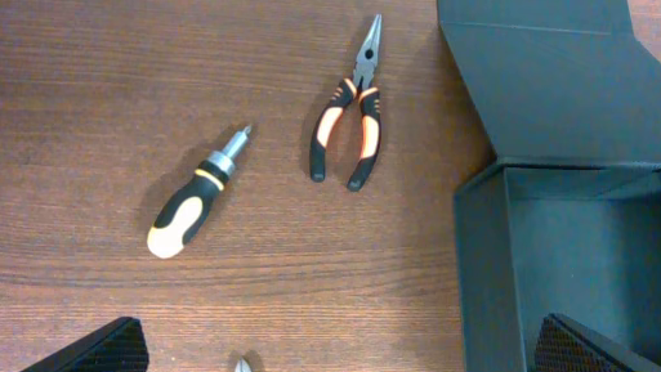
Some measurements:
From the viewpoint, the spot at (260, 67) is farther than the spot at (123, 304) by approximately 6.0 cm.
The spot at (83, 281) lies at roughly 30.5 cm from the camera.
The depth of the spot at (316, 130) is 33.3 cm.
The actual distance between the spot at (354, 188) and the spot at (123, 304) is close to 19.1 cm.
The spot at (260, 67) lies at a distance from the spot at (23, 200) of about 20.9 cm.
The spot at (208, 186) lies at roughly 30.6 cm from the camera.
